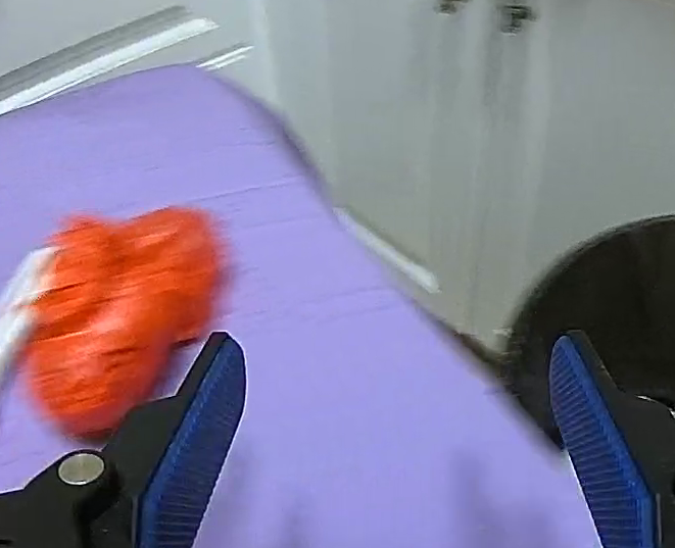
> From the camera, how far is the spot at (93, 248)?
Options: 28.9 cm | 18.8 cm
18.8 cm
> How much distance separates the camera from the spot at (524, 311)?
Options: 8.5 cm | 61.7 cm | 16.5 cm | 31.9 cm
31.9 cm
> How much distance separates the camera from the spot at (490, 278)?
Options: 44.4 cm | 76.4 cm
76.4 cm
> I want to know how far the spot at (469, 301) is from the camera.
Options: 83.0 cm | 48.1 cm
83.0 cm
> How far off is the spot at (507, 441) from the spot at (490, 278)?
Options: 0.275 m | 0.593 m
0.593 m
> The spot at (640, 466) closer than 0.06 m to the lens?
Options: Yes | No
No
